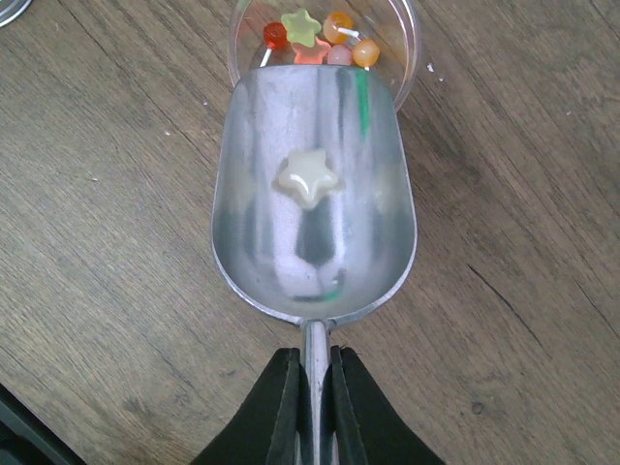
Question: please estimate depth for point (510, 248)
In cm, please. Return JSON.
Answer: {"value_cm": 23.0}

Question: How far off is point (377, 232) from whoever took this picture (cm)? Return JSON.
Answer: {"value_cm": 10.8}

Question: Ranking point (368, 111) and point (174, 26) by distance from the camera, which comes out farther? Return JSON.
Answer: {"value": "point (174, 26)"}

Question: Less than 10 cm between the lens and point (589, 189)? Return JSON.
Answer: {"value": false}

